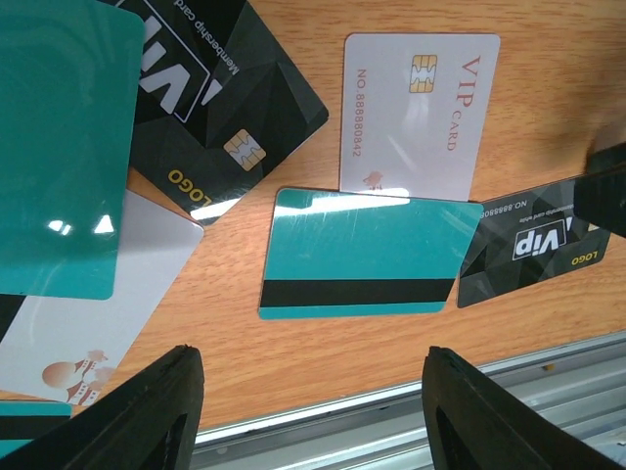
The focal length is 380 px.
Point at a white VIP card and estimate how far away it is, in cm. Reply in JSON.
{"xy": [416, 88], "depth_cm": 12.2}
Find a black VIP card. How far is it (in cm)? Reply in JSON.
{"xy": [227, 105], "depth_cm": 10.8}
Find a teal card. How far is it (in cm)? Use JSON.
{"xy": [70, 53], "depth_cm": 9.2}
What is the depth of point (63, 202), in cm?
10.7
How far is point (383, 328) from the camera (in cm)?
17.0
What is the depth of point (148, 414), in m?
0.070
